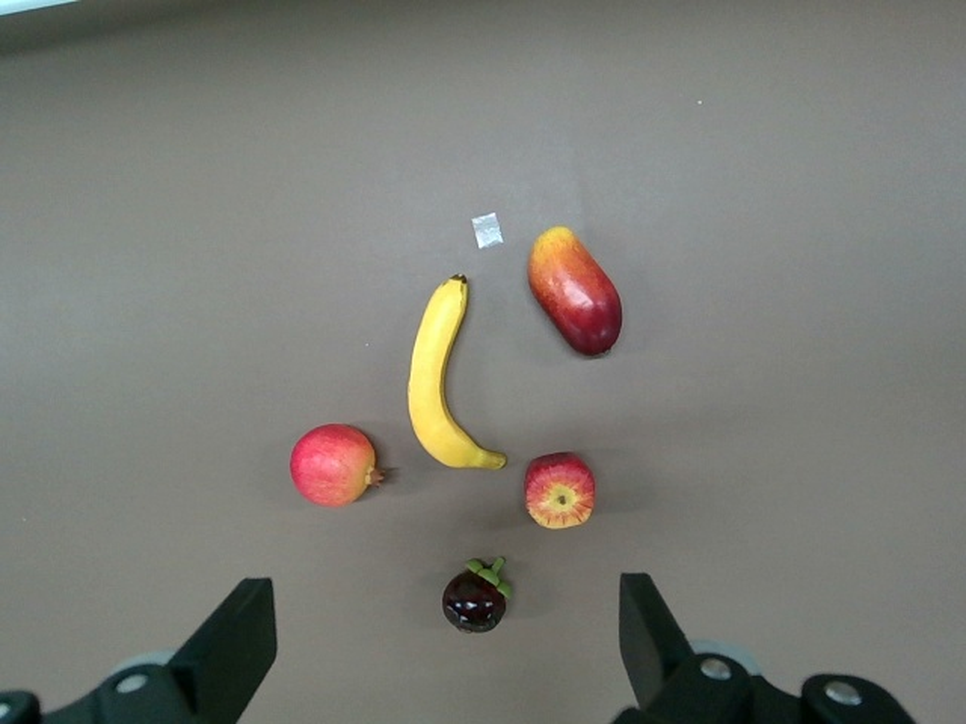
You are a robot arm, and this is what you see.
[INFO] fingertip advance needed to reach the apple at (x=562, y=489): 14 inches.
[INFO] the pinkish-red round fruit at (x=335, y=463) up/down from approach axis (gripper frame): 2 inches down.
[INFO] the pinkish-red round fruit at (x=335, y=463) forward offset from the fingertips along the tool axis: 14 inches.
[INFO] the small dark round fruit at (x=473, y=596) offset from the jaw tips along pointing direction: 14 inches.
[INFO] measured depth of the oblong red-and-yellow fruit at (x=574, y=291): 20 inches.
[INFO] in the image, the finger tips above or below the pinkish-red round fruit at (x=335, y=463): Below.
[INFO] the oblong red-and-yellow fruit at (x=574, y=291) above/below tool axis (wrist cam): 4 inches up.
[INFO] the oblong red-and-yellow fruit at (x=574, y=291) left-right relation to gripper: Right.
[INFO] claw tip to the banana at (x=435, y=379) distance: 15 inches.
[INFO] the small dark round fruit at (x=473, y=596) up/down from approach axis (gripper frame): 7 inches down.
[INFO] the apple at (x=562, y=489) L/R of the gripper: Right.
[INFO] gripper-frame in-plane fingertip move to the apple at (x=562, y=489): 3 inches right, 3 inches down.
